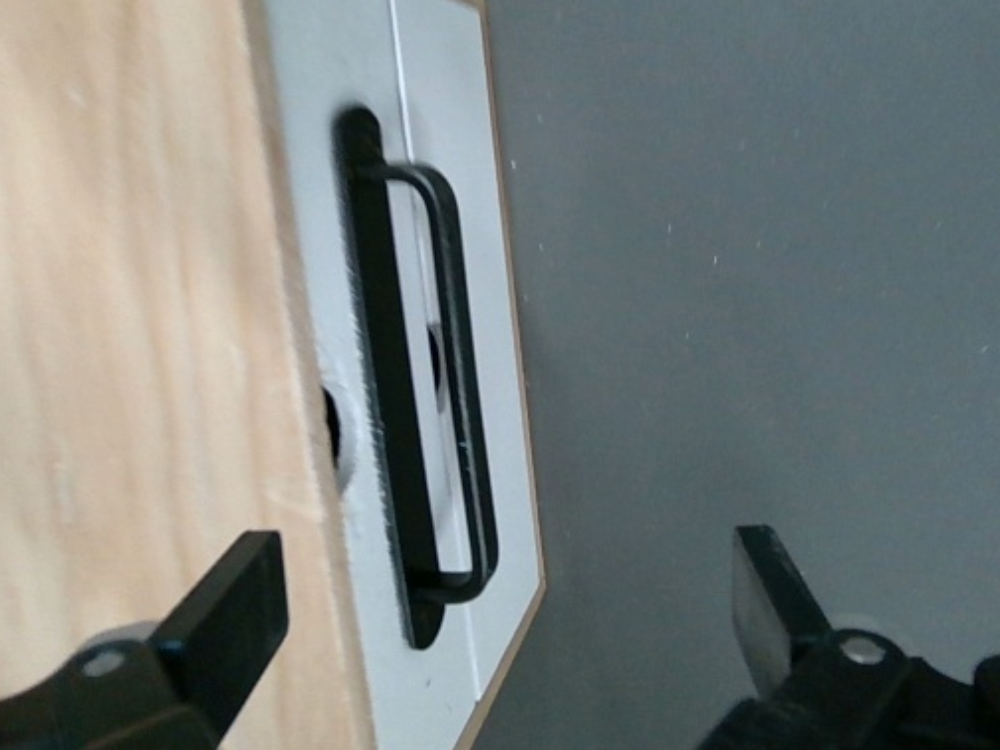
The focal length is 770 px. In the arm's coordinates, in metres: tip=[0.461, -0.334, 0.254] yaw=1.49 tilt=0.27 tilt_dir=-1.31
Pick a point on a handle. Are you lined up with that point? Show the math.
Handle: at (366, 169)
Spot straight below the gripper: (661, 320)
Offset right in the picture ≈ -0.080 m
Offset up in the picture ≈ 0.085 m
Picture right, in the arm's axes = (cos(yaw), sin(yaw)) = (cos(1.49), sin(1.49)) = (0.081, 0.997)
Picture up, in the arm's axes = (-sin(yaw), cos(yaw)) = (-0.997, 0.081)
Move = offset right × picture right + offset up × picture up = -0.080 × (0.081, 0.997) + 0.085 × (-0.997, 0.081) = (-0.091, -0.073) m
Goal = tip + move = (0.461, -0.334) + (-0.091, -0.073) = (0.370, -0.407) m
Length of the move = √((-0.091)² + (-0.073)²) = 0.117 m
Lined up (within 0.02 m)? 0.117 ≥ 0.02, so no
